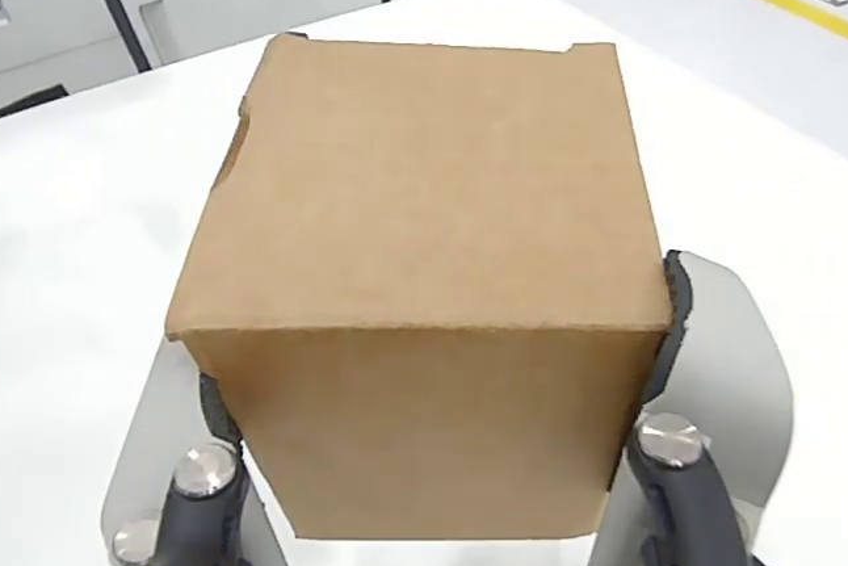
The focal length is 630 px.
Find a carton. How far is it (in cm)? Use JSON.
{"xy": [420, 292], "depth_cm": 9.8}
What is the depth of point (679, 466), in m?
0.08
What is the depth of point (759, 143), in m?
0.42
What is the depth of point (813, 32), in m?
1.84
